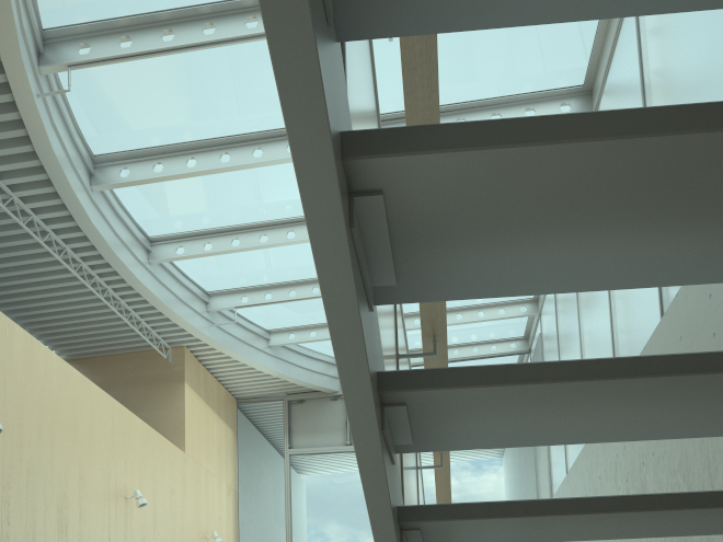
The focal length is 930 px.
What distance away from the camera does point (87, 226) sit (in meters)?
8.81

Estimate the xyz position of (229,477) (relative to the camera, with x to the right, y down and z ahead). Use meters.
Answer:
(-2.03, 3.09, 13.97)

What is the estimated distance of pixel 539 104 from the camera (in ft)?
28.6

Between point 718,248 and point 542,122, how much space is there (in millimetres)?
452

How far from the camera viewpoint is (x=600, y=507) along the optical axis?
1.96 meters

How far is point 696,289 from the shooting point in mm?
5178

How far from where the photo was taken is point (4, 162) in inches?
309

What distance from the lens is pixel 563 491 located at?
10.8 meters

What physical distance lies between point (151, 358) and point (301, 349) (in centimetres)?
274

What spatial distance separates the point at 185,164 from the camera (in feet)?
29.0

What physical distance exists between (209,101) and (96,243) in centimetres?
189

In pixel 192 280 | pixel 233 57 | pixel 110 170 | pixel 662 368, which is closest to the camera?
pixel 662 368

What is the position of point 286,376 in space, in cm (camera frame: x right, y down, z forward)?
(-111, 153, 1385)

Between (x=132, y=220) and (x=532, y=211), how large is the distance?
29.6 feet

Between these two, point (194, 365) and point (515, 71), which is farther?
point (194, 365)

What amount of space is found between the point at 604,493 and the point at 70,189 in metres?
5.23

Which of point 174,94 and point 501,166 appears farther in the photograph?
point 174,94

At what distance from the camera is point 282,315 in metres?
13.1

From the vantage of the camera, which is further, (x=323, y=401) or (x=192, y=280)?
(x=323, y=401)

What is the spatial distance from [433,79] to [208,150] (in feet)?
22.4

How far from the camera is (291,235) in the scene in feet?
35.3

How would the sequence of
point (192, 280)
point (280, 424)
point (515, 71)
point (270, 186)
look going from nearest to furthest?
point (515, 71) < point (270, 186) < point (192, 280) < point (280, 424)

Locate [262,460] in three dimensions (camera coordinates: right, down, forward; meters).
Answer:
(-1.59, 2.95, 14.64)
